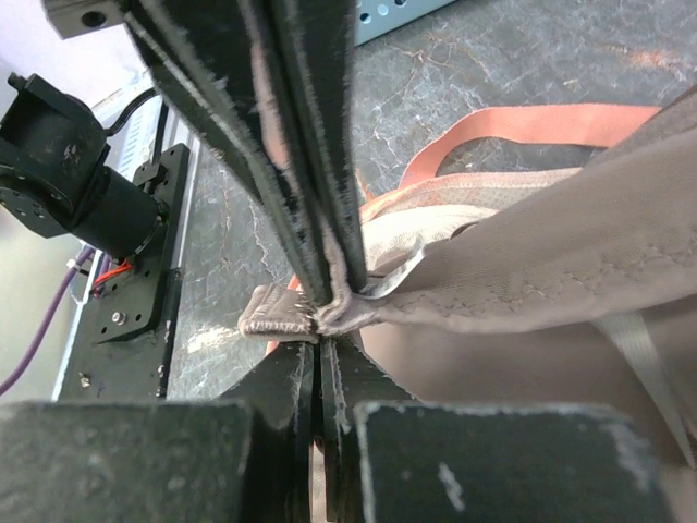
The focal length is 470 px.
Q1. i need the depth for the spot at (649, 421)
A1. It's roughly 16.5cm from the lens.

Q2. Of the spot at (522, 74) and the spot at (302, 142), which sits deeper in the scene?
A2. The spot at (522, 74) is further away.

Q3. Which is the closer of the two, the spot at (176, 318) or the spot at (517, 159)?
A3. The nearer one is the spot at (517, 159).

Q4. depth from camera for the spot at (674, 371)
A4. I'd say 16.8cm.

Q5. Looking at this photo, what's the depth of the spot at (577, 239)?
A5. Depth: 11.3cm.

